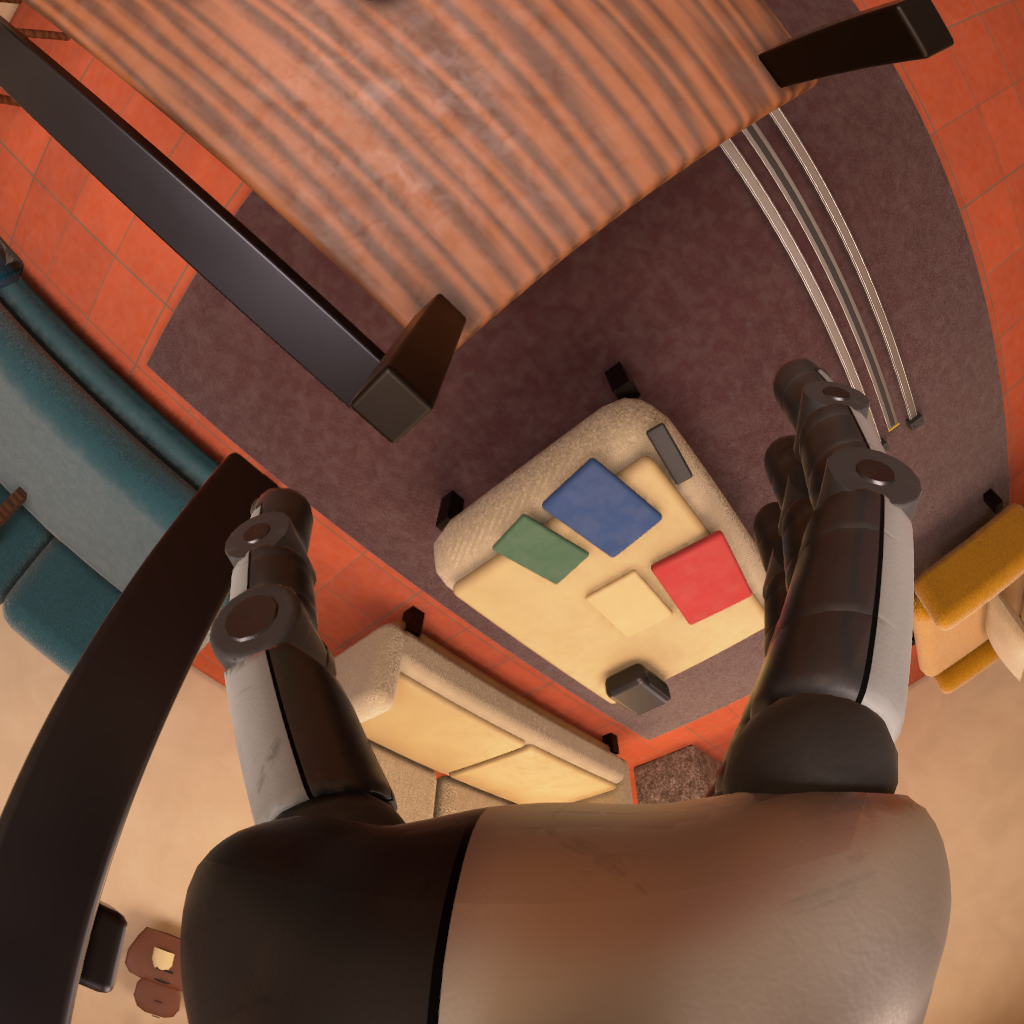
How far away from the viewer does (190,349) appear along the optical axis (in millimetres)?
1405

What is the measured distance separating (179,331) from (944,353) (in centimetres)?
277.4

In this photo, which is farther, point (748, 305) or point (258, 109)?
point (748, 305)

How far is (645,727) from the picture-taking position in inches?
108.33

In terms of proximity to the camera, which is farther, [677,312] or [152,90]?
[677,312]

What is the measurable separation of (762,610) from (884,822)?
5.467 feet

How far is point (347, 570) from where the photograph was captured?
2.022m

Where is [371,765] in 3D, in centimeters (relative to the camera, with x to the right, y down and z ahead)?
(-2.2, 4.0, 6.9)

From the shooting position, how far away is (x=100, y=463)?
1.250m

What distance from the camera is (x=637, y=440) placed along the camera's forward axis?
3.865 ft

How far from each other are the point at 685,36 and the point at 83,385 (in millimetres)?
1980

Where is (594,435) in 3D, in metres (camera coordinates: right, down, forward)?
(0.207, -0.191, 1.229)

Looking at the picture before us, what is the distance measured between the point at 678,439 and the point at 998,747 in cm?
338.9

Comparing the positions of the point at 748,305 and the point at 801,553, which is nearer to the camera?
the point at 801,553

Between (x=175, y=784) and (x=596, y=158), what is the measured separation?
3.191 meters

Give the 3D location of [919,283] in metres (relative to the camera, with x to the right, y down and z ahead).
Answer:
(1.407, -0.789, 1.189)

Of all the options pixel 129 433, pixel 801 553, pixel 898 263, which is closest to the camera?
pixel 801 553

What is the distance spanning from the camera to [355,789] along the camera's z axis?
0.062 metres

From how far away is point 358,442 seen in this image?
1633mm

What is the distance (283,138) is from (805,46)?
2.085 feet

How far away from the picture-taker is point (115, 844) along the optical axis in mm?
147

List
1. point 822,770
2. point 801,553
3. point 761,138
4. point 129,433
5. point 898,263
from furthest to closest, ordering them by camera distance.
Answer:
point 129,433 → point 898,263 → point 761,138 → point 801,553 → point 822,770

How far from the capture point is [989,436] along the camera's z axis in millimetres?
1507
